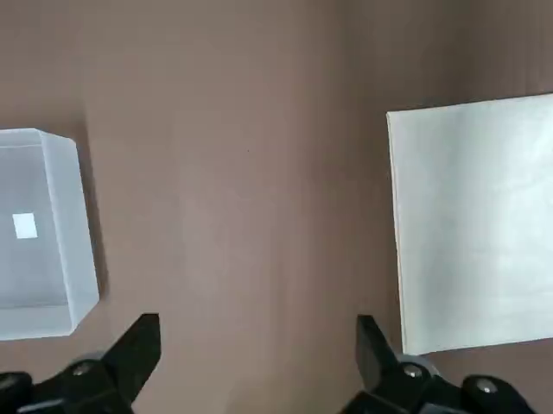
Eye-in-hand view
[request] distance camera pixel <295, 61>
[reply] approximately 22.5 inches
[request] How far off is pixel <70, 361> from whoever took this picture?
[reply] approximately 25.2 inches
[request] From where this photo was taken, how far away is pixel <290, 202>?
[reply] approximately 23.9 inches
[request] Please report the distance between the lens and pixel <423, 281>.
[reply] approximately 24.4 inches
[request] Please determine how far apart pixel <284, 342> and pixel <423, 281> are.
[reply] approximately 11.3 inches
